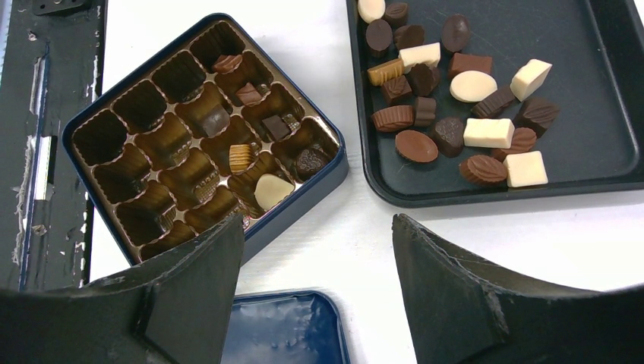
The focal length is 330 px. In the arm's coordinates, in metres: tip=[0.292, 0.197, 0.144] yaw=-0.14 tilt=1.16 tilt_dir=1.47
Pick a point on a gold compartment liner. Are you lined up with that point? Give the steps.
Gold compartment liner: at (146, 234)
Where the gripper would land if it went straight down: (335, 244)
Gap right in the image ≈ -0.157 m
Gap up in the image ≈ 0.008 m
Image right, in the arm's axes = (cos(yaw), sin(yaw)) = (cos(-0.14), sin(-0.14)) = (0.990, -0.140)
Image up, in the arm's axes = (-sin(yaw), cos(yaw)) = (0.140, 0.990)
Move = gap right × image right + gap up × image up = -0.157 × (0.990, -0.140) + 0.008 × (0.140, 0.990) = (-0.154, 0.030) m
New position = tip + move = (0.292, 0.197) + (-0.154, 0.030) = (0.138, 0.227) m
Distance to move = √((-0.154)² + 0.030²) = 0.157 m
Lined up (within 0.02 m)? 0.157 ≥ 0.02, so no
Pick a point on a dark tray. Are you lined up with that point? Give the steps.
Dark tray: at (285, 326)
Where the gripper would land if it went straight down: (335, 244)
Gap right in the image ≈ -0.041 m
Gap up in the image ≈ -0.065 m
Image right, in the arm's axes = (cos(yaw), sin(yaw)) = (cos(-0.14), sin(-0.14)) = (0.990, -0.140)
Image up, in the arm's axes = (-sin(yaw), cos(yaw)) = (0.140, 0.990)
Move = gap right × image right + gap up × image up = -0.041 × (0.990, -0.140) + (-0.065) × (0.140, 0.990) = (-0.050, -0.059) m
New position = tip + move = (0.292, 0.197) + (-0.050, -0.059) = (0.242, 0.138) m
Distance to move = √((-0.050)² + (-0.059)²) = 0.077 m
Lined up (within 0.02 m)? 0.077 ≥ 0.02, so no
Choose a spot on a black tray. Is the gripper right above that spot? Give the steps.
Black tray: at (580, 34)
Where the gripper would land if it went straight down: (335, 244)
Gap right in the image ≈ 0.232 m
Gap up in the image ≈ 0.189 m
Image right, in the arm's axes = (cos(yaw), sin(yaw)) = (cos(-0.14), sin(-0.14)) = (0.990, -0.140)
Image up, in the arm's axes = (-sin(yaw), cos(yaw)) = (0.140, 0.990)
Move = gap right × image right + gap up × image up = 0.232 × (0.990, -0.140) + 0.189 × (0.140, 0.990) = (0.256, 0.155) m
New position = tip + move = (0.292, 0.197) + (0.256, 0.155) = (0.548, 0.352) m
Distance to move = √(0.256² + 0.155²) = 0.299 m
Lined up (within 0.02 m)? 0.299 ≥ 0.02, so no
